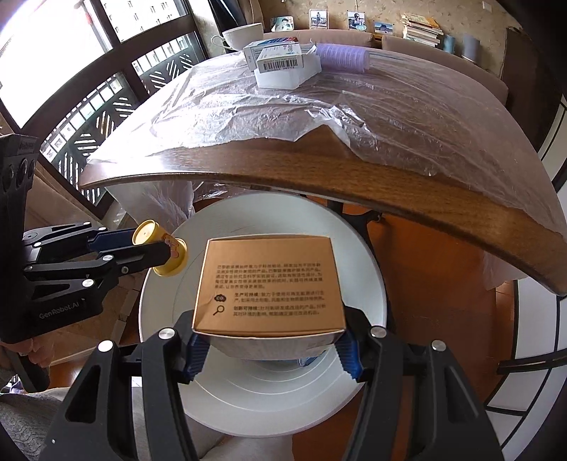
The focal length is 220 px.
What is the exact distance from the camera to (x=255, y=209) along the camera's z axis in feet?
0.927

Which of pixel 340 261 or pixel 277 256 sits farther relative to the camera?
pixel 340 261

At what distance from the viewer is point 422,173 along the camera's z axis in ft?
0.394

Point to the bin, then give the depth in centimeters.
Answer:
[368,283], 19.3 centimeters

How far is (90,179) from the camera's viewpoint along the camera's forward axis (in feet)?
0.739

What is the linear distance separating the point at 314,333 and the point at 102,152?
0.391 m

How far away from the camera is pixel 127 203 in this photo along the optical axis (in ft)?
1.335

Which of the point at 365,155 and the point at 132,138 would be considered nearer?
the point at 365,155

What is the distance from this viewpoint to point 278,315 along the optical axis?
0.255 ft

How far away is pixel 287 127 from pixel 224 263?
0.131 m

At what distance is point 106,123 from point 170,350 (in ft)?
4.527

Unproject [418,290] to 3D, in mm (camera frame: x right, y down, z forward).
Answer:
(647, 228, 806)

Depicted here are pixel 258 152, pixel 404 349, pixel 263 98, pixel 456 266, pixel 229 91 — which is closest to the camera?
pixel 404 349

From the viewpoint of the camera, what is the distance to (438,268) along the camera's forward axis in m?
0.819

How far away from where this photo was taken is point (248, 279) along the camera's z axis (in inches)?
3.44

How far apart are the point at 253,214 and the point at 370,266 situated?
163 millimetres

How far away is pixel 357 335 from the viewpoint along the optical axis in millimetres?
75

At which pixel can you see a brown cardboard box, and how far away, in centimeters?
(269,283), 8.5 centimeters

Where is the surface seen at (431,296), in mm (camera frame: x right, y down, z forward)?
(709, 254, 776)
